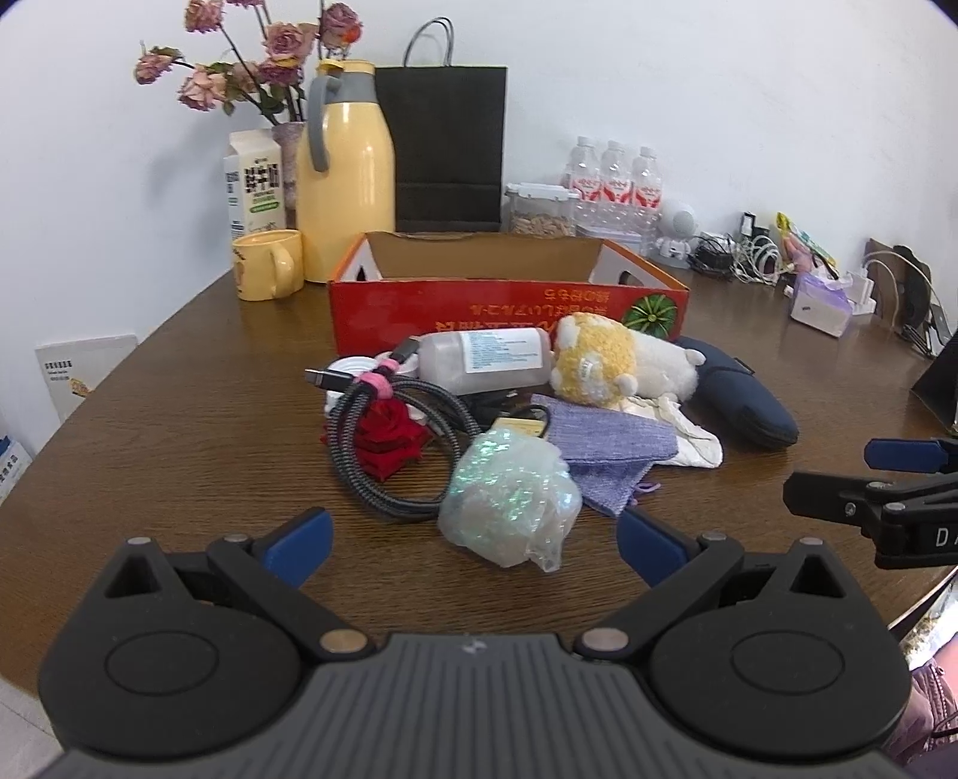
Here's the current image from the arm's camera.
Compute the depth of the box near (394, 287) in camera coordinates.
The camera is separated from the box near (394, 287) by 13.8 in.

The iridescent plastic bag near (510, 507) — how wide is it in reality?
In reality, the iridescent plastic bag near (510, 507) is 2.3 in wide.

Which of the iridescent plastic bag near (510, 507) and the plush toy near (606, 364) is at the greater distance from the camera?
Comparing the plush toy near (606, 364) and the iridescent plastic bag near (510, 507), the more distant object is the plush toy.

